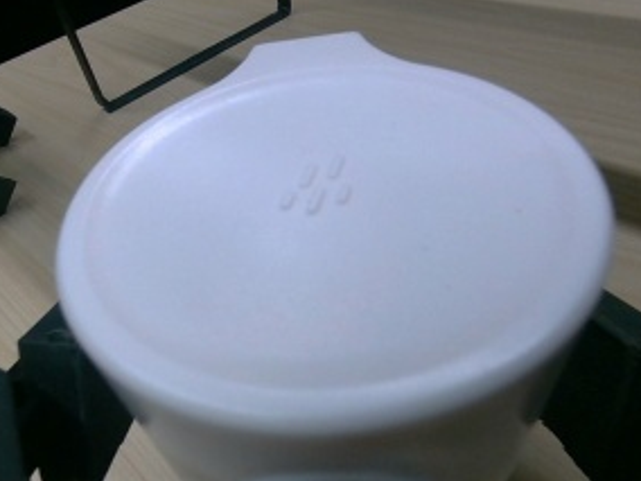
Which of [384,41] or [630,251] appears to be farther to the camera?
[384,41]

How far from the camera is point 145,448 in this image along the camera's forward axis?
0.511 feet

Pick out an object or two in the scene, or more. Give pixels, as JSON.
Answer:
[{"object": "white-lidded jar", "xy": [335, 238]}]

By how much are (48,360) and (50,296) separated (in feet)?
0.54

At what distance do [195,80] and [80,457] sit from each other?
0.33 m

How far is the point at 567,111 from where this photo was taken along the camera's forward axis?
0.28m

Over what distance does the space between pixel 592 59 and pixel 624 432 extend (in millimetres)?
316

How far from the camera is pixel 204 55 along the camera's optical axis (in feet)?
1.25

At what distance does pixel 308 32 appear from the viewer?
0.40 m

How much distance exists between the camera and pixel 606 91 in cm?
29.2

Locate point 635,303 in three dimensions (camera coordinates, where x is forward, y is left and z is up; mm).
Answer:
(184, -112, -23)

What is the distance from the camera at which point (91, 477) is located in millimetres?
68

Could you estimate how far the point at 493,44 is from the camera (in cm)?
35.1

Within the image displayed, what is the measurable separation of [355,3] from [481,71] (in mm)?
168

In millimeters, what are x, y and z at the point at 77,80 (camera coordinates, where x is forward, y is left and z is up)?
(373, 191, 126)

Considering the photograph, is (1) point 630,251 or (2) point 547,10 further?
(2) point 547,10

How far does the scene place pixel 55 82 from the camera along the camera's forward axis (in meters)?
0.37
